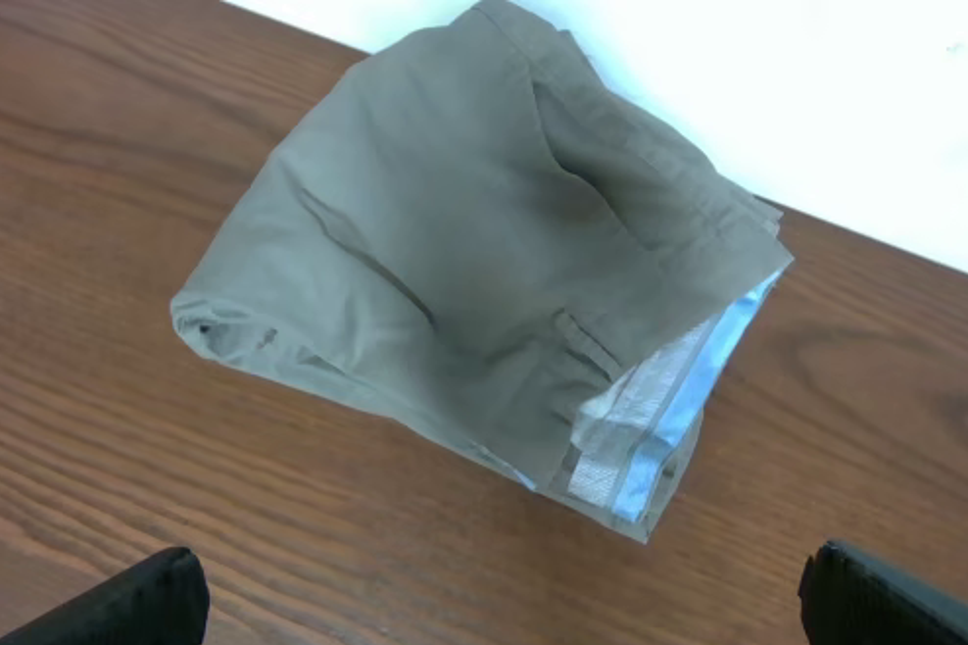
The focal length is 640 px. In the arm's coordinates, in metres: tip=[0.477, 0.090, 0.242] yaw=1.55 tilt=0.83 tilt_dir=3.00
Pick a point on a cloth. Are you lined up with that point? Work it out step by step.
Cloth: at (486, 242)
Where the gripper would land if lowered straight down: (435, 589)
Gap right in the image ~ 0.017 m
Gap up in the image ~ 0.182 m
Image right, in the arm's axes = (cos(yaw), sin(yaw)) = (cos(1.55), sin(1.55)) = (0.021, 1.000)
Image up, in the arm's axes = (-sin(yaw), cos(yaw)) = (-1.000, 0.021)
Move = gap right * image right + gap up * image up = 0.017 * (0.021, 1.000) + 0.182 * (-1.000, 0.021) = (-0.182, 0.021) m
New position = tip + move = (0.477, 0.090) + (-0.182, 0.021) = (0.295, 0.111) m
Distance to move = sqrt((-0.182)**2 + 0.021**2) = 0.183 m
Lined up (within 0.02 m)? 0.183 >= 0.02, so no
